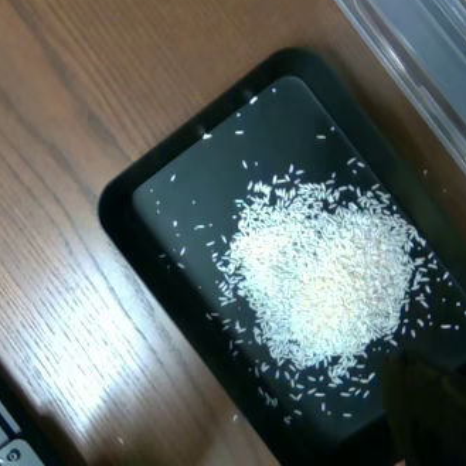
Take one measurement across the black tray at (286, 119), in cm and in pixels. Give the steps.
Actual size ≈ 20.5 cm
Edge pixels: (206, 363), (428, 196)
Size in the image = √((428 − 206)² + (363 − 196)²) = 278 px
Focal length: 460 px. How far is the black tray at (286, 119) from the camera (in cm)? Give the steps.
Depth = focal length × actual size / size in the image = 460 × 20.5 / 278 = 33.9 cm
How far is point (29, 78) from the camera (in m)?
0.366
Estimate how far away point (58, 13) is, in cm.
36.1
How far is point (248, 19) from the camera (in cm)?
34.4
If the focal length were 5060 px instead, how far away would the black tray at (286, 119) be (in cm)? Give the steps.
Depth = focal length × actual size / size in the image = 5060 × 20.5 / 278 = 373.1 cm
